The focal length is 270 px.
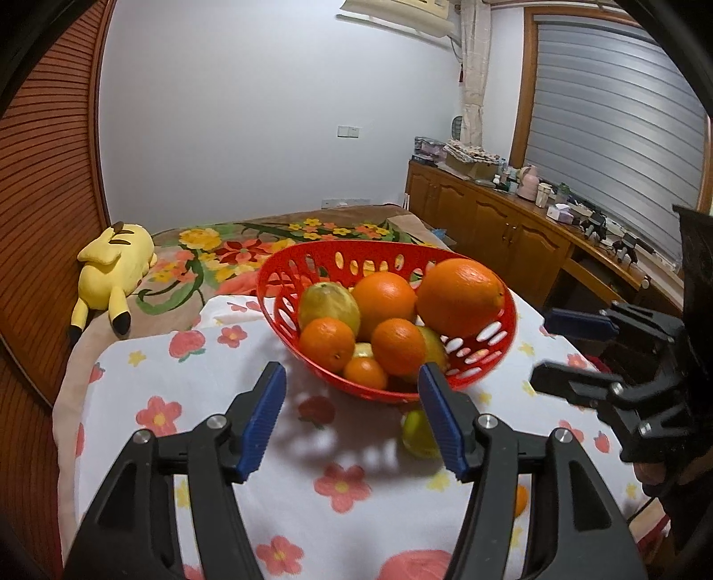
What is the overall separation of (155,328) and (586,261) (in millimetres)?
1818

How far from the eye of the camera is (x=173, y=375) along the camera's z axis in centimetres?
23.8

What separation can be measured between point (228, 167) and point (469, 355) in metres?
1.96

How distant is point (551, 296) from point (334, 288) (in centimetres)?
146.1

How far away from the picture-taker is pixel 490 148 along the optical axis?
174.5cm

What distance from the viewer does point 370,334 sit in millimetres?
282

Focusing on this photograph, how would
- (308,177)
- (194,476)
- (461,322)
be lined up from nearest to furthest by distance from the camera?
(194,476) → (461,322) → (308,177)

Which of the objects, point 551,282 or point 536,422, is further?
point 551,282

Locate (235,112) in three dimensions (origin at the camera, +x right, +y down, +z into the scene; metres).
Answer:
(-0.799, -1.233, 1.413)

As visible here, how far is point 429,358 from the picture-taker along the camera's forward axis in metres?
0.23

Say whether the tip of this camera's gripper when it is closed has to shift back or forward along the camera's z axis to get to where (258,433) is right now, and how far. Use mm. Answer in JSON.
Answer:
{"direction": "back", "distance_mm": 53}

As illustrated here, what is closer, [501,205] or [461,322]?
[461,322]

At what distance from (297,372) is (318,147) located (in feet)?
6.39

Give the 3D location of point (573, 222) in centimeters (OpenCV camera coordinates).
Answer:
(128.0, -43.2, 118.2)

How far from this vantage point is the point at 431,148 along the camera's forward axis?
73.75 inches

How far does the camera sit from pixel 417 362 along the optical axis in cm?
20.7

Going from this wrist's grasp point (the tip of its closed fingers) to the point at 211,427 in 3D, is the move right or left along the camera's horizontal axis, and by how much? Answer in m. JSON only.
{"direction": "left", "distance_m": 0.044}

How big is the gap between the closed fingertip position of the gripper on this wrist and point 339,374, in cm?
8.6

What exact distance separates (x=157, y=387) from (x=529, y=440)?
1.017ft

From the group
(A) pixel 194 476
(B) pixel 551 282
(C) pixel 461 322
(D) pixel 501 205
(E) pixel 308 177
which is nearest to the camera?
(A) pixel 194 476

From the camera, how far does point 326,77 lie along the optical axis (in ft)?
4.87

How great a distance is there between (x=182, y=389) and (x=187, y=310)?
57.5 cm

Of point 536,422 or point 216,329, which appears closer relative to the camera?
point 536,422

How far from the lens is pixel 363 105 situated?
1714 mm

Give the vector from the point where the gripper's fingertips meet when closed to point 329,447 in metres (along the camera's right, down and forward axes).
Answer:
(-0.021, 0.095, 0.079)

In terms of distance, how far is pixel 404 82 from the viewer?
1.67 metres

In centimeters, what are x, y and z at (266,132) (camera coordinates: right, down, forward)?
(-61.6, -113.7, 159.3)
